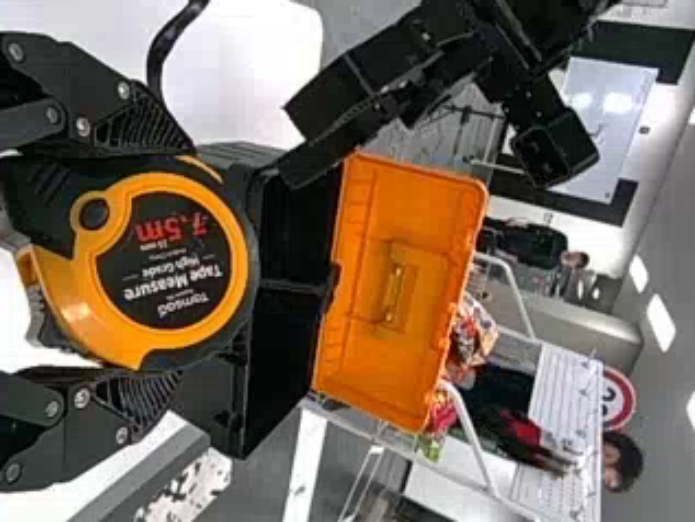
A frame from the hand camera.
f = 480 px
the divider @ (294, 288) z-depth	61.3 centimeters
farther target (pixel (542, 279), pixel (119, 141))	Pixel (542, 279)
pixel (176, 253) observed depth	14.8 centimeters
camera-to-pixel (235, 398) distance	53.0 centimeters
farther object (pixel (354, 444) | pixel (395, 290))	Pixel (354, 444)
